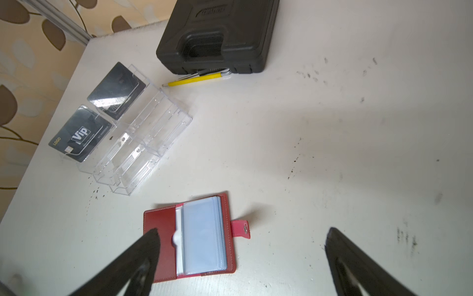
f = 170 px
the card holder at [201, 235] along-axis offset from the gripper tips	112 mm
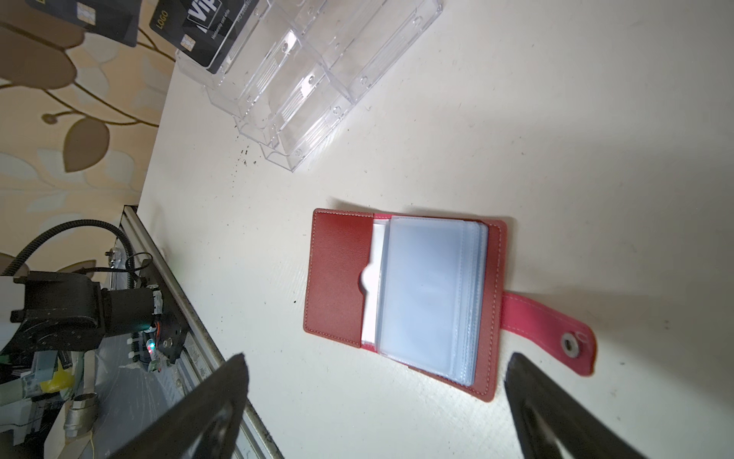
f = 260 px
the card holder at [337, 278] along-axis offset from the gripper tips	109 mm
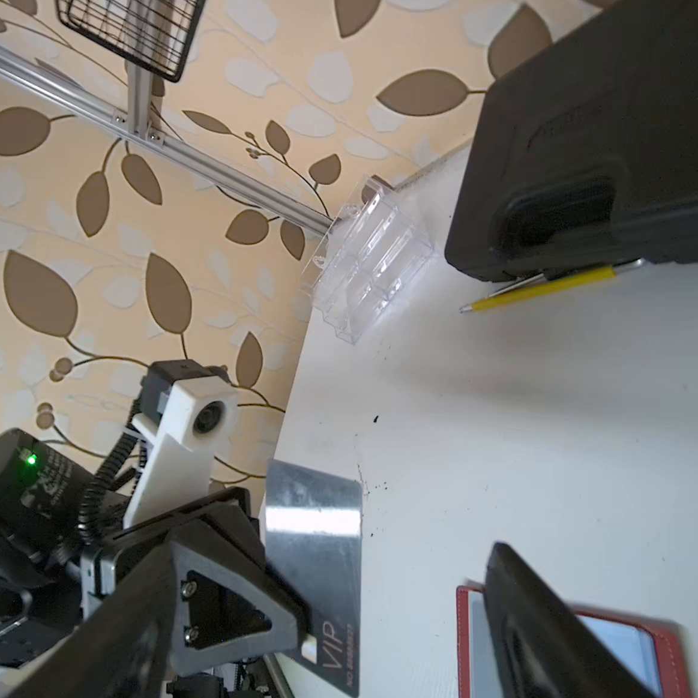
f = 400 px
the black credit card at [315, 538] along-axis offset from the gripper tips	69 mm
